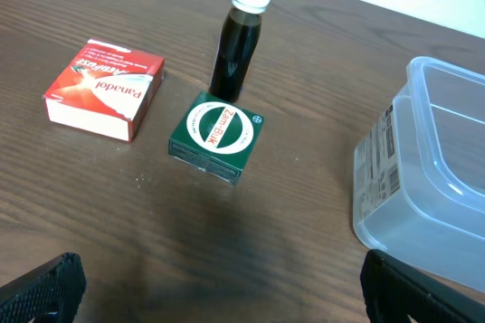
**lateral/vertical alignment correction for the small dark bottle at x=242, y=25
Answer in centimetres. Number only. Positive means right and down.**
(2.2, -6.8)

**Should the end effector go left or right so it's aligned with the red Panadol box at x=99, y=94?**
left

**how far is the small dark bottle in front of gripper along the direction its pointing
Answer in centimetres. Number only.**
18.7

**Is the green box at x=214, y=136 within a radius of 9cm around the gripper fingertips?**
no

**Along the tool's pointing axis, how far past the tip is the red Panadol box at x=99, y=94 in centimetres? Number only.**
16.3

**vertical gripper-frame offset to the red Panadol box at x=99, y=94 in centimetres? Number only. Count down as positive.**
-1.9

